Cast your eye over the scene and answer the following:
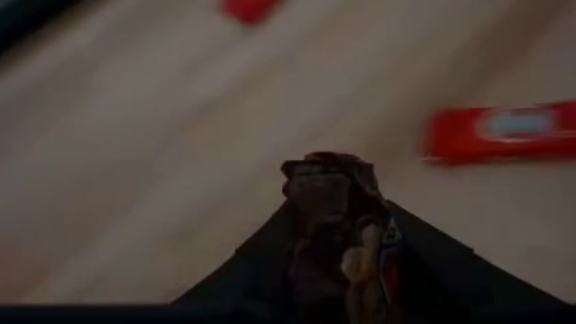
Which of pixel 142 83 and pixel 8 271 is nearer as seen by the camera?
pixel 8 271

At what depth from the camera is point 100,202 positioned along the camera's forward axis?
25.7 cm

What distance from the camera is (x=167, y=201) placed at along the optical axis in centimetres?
24.9

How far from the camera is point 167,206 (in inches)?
9.76

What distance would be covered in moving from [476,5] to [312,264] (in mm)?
254

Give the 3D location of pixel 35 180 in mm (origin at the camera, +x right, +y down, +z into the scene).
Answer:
(-159, 11, 271)

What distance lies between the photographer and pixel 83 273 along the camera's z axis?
240mm

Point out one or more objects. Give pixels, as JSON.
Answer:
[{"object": "dark brown candy bar", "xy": [334, 216]}]

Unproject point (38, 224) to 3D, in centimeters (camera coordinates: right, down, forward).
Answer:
(-14.9, 3.7, 25.8)

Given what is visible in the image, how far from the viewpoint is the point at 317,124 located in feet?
0.828

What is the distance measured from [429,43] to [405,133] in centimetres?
6.7

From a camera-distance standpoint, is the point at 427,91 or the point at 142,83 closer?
the point at 427,91

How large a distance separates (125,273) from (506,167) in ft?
0.705

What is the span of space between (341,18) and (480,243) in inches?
6.63

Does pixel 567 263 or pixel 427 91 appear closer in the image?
pixel 567 263

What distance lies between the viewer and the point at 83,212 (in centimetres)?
25.6

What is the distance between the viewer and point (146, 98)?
0.283 m

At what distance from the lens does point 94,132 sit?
27.9cm
